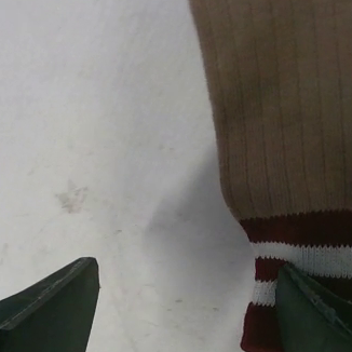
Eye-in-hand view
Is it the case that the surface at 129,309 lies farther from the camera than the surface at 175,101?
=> Yes.
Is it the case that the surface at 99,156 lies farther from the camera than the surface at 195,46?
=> Yes.
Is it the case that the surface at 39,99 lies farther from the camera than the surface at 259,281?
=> Yes.
